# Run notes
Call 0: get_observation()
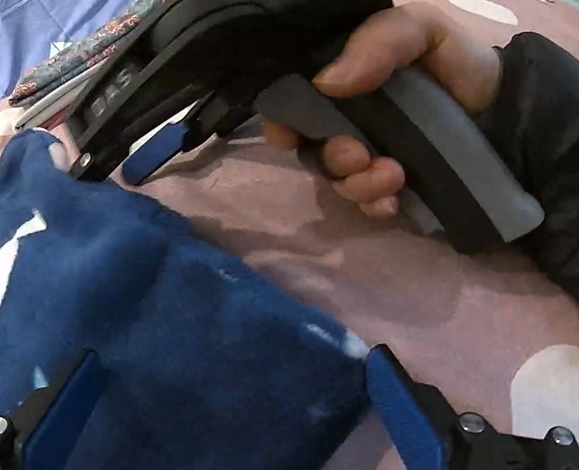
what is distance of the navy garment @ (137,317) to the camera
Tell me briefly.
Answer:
From the viewpoint of this photo, the navy garment @ (137,317) is 113 mm away.
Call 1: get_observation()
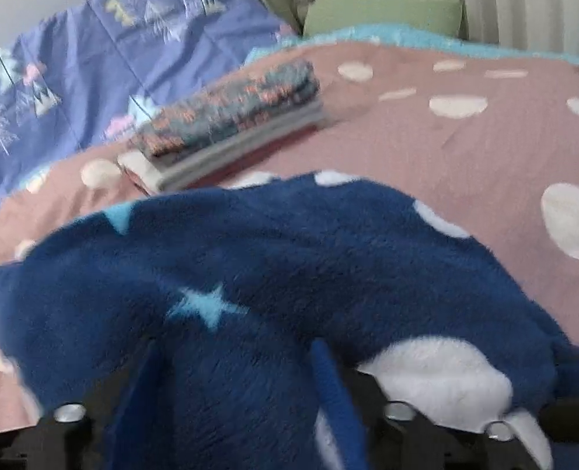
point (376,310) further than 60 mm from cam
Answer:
Yep.
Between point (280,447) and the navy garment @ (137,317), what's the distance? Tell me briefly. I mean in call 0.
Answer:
Measured in 3D, the distance from point (280,447) to the navy garment @ (137,317) is 64 mm.
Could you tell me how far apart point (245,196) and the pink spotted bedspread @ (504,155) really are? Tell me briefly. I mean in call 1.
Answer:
The distance from point (245,196) to the pink spotted bedspread @ (504,155) is 252 mm.
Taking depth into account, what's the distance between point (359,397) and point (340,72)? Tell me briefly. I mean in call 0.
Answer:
Straight-line distance, point (359,397) to point (340,72): 109 mm.
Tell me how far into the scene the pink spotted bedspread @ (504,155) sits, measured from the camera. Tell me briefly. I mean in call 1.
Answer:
The depth of the pink spotted bedspread @ (504,155) is 283 mm.
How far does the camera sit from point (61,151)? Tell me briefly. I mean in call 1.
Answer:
Relative to the camera, point (61,151) sits at a depth of 808 mm.
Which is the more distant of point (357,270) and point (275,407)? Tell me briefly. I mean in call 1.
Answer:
Of point (357,270) and point (275,407), the one farther from the camera is point (357,270).
